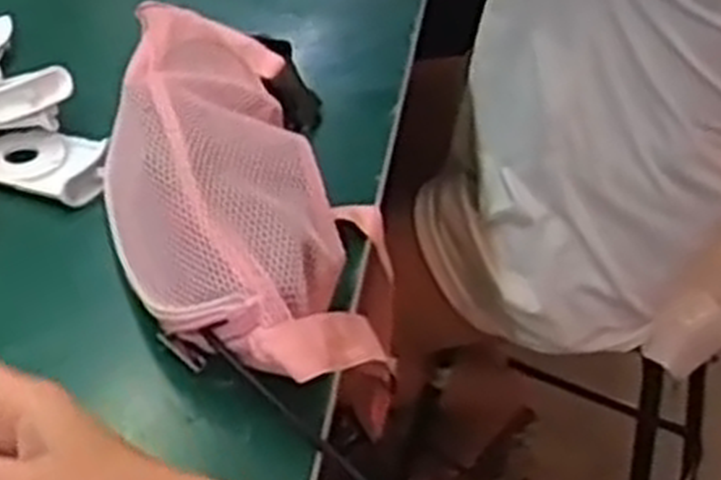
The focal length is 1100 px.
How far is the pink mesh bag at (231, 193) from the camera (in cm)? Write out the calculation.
Edge pixels: (138, 12), (387, 417)
Actual size ≈ 28.4 cm
Size in the image = √((387 − 138)² + (417 − 12)²) = 475 px
Depth = focal length × actual size ÷ size in the image = 1100 × 28.4 ÷ 475 = 65.8 cm
